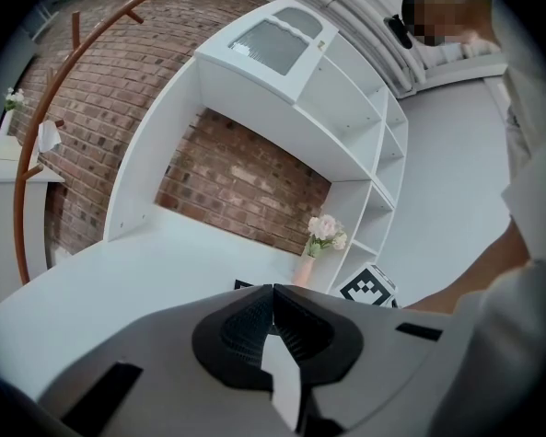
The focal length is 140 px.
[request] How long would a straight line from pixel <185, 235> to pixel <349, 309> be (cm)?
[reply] Approximately 56.3 cm.
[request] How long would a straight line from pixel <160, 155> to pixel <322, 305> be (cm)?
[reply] Approximately 52.1 cm.
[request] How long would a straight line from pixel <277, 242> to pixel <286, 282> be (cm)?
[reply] Approximately 25.1 cm.
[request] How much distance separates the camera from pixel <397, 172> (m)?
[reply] Approximately 0.614 m.
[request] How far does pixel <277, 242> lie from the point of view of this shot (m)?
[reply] Approximately 0.732 m.
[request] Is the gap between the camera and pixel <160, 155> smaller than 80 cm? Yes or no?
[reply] Yes.
